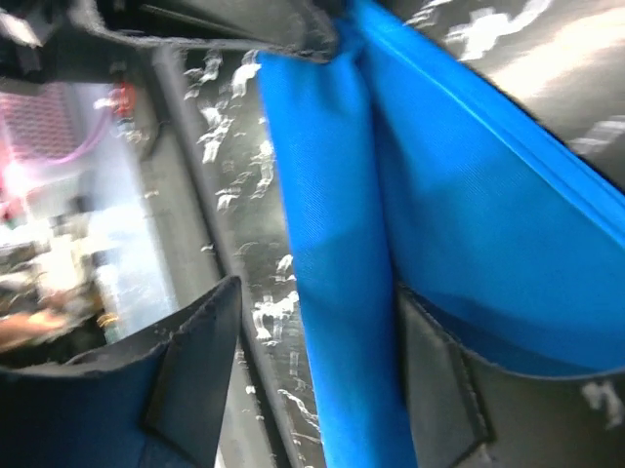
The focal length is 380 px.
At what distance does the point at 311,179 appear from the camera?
0.132 m

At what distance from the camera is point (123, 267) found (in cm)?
55.2

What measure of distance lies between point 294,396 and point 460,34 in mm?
210

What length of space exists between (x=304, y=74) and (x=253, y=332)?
0.183 meters

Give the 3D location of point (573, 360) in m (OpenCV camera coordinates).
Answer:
(0.070, 0.033, 0.103)

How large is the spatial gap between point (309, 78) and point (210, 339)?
94mm

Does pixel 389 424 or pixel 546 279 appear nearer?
pixel 546 279

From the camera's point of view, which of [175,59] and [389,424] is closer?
[389,424]

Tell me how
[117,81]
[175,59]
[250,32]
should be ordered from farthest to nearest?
[117,81] → [175,59] → [250,32]

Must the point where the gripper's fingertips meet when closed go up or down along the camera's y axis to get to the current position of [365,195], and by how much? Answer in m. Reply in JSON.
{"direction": "up", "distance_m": 0.034}

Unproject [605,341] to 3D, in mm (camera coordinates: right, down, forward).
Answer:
(74, 27, 97)

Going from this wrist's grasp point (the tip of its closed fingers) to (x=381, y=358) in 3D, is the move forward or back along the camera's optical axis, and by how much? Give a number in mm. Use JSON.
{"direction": "back", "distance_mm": 19}

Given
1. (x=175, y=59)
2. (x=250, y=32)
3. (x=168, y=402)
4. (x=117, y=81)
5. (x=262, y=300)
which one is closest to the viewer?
(x=168, y=402)

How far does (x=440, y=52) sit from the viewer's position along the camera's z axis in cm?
11.7

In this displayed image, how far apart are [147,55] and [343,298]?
29.2cm

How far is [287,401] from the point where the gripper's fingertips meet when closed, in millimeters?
130

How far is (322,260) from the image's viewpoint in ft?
0.432

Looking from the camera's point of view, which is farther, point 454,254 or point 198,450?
point 454,254

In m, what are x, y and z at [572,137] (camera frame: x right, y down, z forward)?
(0.065, -0.025, 0.096)

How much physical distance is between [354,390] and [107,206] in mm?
538

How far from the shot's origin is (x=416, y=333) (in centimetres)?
11.0

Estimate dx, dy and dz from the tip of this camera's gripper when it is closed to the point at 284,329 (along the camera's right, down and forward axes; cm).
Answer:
(-1.7, 3.5, 8.0)

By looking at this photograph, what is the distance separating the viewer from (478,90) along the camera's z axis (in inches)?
4.32

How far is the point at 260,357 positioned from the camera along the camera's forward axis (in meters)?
0.264

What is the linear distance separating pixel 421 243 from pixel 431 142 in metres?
0.034

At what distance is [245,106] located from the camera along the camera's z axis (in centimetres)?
21.4

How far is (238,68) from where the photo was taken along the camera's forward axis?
0.693 ft
